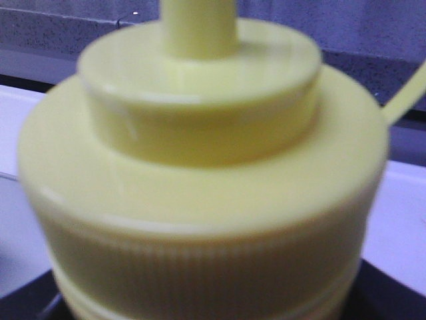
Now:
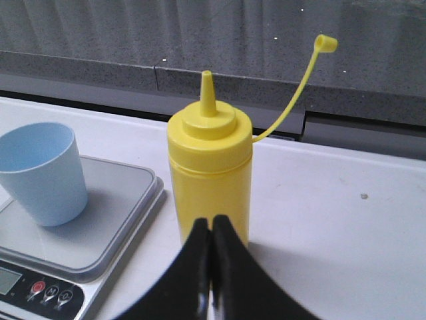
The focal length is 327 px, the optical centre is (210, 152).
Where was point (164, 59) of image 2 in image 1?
[135, 12]
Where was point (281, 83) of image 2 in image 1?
[328, 51]
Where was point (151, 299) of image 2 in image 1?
on the gripper
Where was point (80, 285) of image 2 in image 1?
out of view
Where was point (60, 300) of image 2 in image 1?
out of view
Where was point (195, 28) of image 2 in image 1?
out of view
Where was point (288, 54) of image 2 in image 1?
[328, 13]
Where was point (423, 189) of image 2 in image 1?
out of view
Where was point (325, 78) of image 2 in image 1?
[401, 47]
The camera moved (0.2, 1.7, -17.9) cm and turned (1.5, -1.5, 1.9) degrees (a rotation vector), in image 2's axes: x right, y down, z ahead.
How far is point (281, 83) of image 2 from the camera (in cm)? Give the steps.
Same point in image 1: (328, 51)
Lens distortion: small
Corrected for the turn = (328, 51) rotated by (-1.5, 1.5, -1.9) degrees = (333, 55)
Disparity in x = 333 - 281 = 52 px
Pixels from centre = 333 - 210 = 123 px
Depth = (focal length · move right - pixels from centre · move ahead) / disparity = (327 · 0.2 - 123 · (-17.9)) / 52 = (65.4 - (-2201.7)) / 52 = 2267.1 / 52 = 43.6 cm
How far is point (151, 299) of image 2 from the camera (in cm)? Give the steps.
Same point in image 1: it moves with the camera, so can't triangulate
Depth by eye ≈ 6.8 cm
